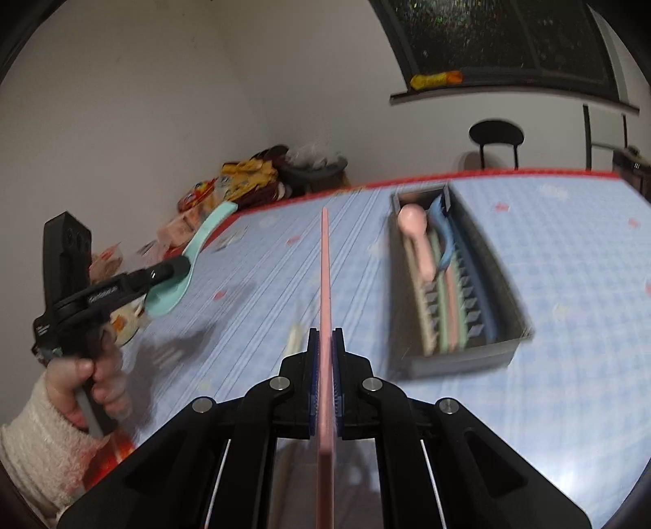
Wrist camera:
Operator: Depth check: is the spot at pixel x=360, y=175 in front of the grey tray near x=513, y=326 from the camera's point of view? Don't guess: give "not visible" if it isn't shown.
Robot: No
Operator: How far does the spot at pixel x=137, y=327 lie from the point of view of this shot (millimeters)? Leave out the unit.
Robot: 401
